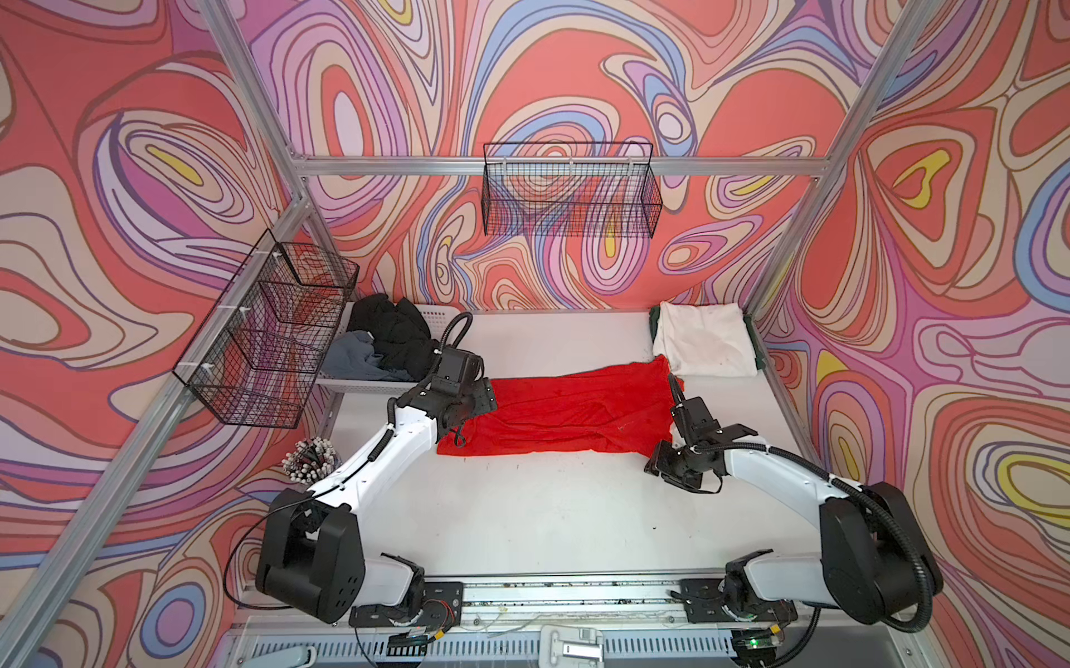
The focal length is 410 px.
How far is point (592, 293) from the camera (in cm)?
124.9
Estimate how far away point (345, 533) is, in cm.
41.2
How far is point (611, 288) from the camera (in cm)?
123.8
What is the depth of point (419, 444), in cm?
56.0
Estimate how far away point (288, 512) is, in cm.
41.9
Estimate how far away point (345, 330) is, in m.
1.096
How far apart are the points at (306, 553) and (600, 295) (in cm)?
100.2
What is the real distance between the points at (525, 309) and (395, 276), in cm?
39.8
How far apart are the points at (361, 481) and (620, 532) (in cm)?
56.8
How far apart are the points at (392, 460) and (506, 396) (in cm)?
54.7
